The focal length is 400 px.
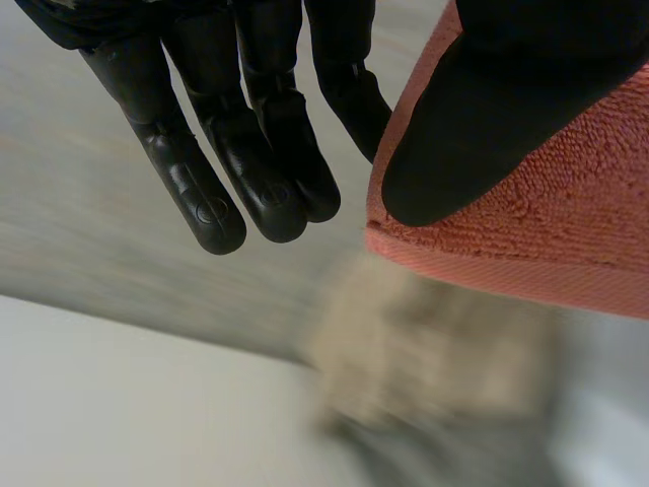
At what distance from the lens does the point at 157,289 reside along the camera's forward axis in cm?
63.8

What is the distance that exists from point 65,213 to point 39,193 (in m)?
0.044

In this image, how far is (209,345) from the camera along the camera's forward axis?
650 mm

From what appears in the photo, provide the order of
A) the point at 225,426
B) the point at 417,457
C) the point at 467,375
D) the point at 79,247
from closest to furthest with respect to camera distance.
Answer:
the point at 467,375 → the point at 417,457 → the point at 225,426 → the point at 79,247

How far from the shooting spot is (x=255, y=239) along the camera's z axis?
25.70 inches

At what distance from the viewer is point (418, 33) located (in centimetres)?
63.7

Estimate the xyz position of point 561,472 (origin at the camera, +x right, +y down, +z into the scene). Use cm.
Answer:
(15.6, 14.9, 26.1)

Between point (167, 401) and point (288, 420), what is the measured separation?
0.160 meters

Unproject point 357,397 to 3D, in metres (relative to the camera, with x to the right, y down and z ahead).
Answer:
(0.036, 0.170, 0.449)

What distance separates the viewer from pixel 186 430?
0.473 m

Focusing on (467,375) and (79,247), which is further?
(79,247)

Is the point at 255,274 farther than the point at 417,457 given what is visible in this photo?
Yes

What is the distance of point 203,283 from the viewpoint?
65.0 cm

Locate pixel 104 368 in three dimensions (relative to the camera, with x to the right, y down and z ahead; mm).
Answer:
(-300, 166, 538)

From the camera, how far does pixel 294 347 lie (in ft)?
2.317

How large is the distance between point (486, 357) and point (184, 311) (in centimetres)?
50.1

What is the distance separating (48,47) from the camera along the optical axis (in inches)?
21.35

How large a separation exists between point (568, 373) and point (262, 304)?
0.488 meters

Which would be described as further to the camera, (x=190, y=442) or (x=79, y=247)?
(x=79, y=247)

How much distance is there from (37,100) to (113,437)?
46.4 centimetres

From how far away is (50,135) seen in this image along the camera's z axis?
1.850 ft

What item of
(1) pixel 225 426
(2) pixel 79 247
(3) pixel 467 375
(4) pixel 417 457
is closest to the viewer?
(3) pixel 467 375

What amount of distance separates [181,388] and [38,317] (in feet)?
0.833
